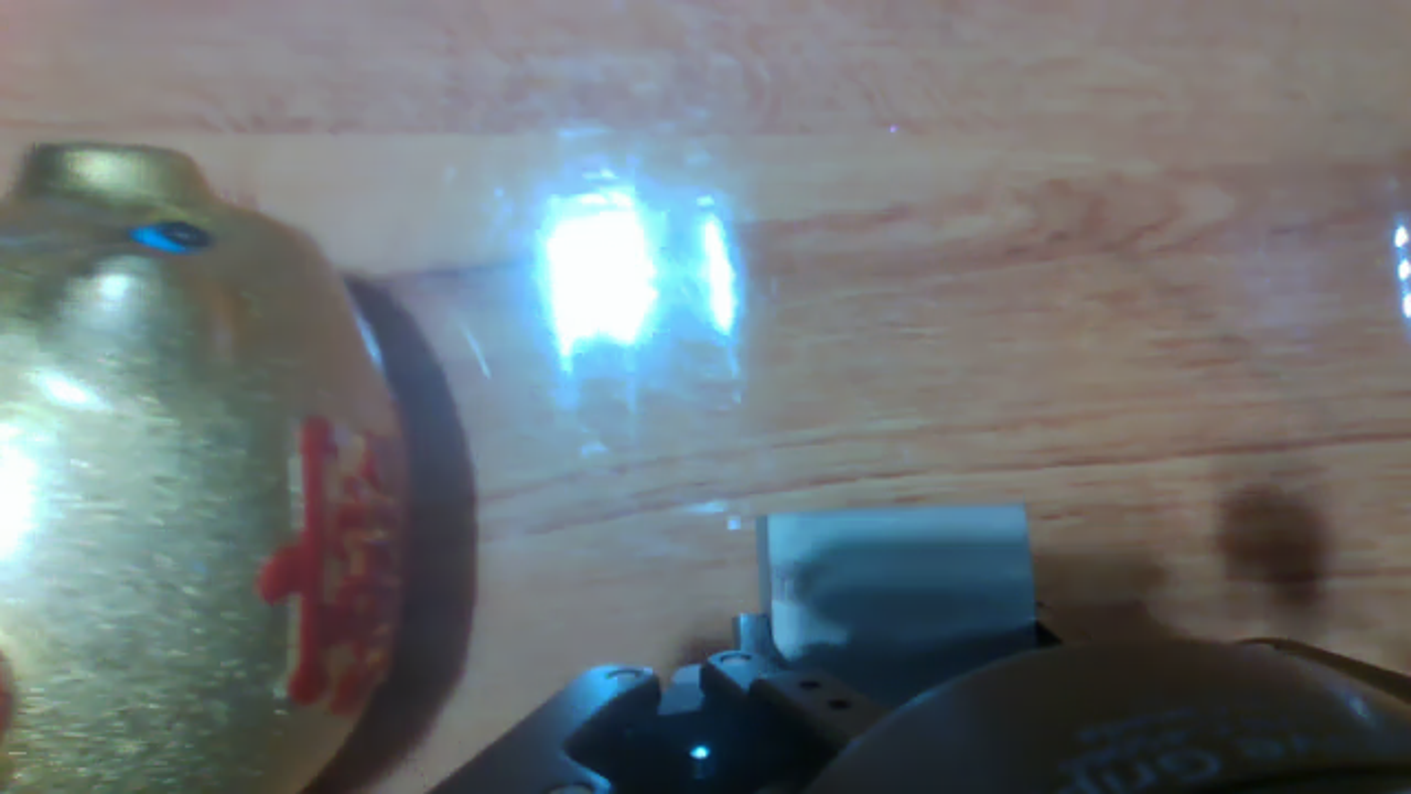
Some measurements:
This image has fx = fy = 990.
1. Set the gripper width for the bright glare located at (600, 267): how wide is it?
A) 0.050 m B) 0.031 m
B
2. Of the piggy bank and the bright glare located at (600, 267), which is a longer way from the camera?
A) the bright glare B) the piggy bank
A
